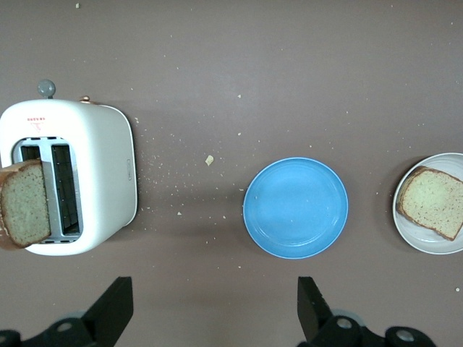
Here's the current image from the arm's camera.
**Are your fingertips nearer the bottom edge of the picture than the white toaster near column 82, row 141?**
yes

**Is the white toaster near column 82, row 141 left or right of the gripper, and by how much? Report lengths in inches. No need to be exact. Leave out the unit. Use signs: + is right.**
-8

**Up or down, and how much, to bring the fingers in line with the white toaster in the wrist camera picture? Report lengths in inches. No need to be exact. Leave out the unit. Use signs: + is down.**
-4

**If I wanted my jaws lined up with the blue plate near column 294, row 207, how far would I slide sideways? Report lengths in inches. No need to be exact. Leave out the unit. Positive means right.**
+5

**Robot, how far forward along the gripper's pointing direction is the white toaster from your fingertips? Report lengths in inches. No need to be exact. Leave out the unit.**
9

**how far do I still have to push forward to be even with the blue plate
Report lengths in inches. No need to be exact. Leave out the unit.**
15

